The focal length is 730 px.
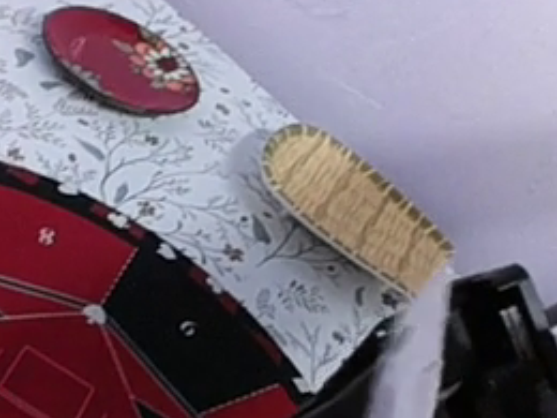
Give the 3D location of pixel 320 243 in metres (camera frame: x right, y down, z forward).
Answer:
(0.037, 0.030, 0.645)

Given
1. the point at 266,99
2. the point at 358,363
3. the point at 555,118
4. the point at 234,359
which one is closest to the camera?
the point at 358,363

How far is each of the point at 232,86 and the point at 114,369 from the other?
1.387ft

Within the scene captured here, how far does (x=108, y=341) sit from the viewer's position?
16.69 inches

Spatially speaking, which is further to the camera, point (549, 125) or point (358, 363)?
point (549, 125)

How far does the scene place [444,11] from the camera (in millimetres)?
762

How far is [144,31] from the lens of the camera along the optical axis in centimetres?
71.0

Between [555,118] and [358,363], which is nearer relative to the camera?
[358,363]

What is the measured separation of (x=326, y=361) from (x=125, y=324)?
0.165 meters

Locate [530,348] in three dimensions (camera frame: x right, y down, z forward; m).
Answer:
(0.080, 0.043, 0.219)

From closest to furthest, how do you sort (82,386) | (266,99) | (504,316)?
(504,316), (82,386), (266,99)

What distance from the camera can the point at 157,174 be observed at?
0.581 metres

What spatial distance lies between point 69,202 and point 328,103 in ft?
1.402

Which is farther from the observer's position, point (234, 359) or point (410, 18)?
point (410, 18)

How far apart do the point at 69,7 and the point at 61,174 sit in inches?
8.72

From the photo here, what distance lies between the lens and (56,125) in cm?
54.9

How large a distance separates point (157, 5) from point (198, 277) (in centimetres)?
41.9

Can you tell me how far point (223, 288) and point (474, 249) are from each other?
1.283 feet

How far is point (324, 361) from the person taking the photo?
530 millimetres

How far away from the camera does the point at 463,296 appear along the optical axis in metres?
0.234

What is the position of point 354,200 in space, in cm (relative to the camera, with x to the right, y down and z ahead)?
(7.4, -0.9, 71.0)

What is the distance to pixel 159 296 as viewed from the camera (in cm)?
47.7

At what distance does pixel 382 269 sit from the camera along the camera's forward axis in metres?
0.632
